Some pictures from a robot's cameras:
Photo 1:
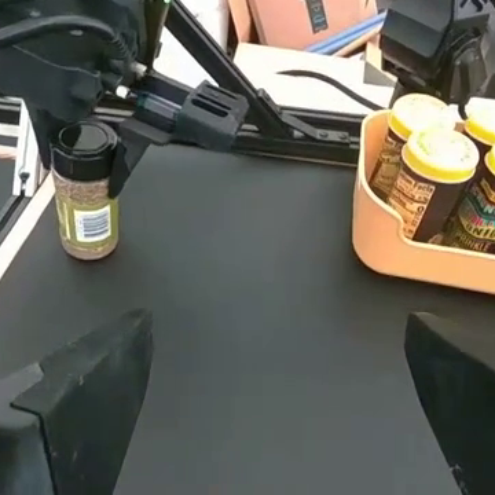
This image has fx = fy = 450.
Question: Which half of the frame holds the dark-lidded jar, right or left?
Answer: left

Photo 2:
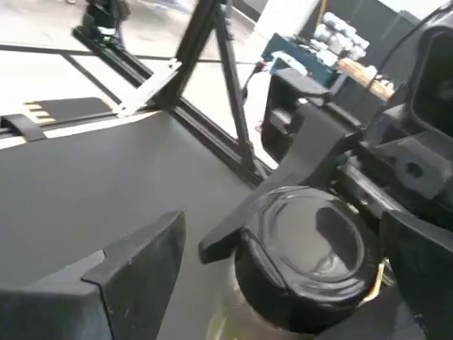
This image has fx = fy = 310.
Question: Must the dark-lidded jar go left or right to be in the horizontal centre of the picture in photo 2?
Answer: left

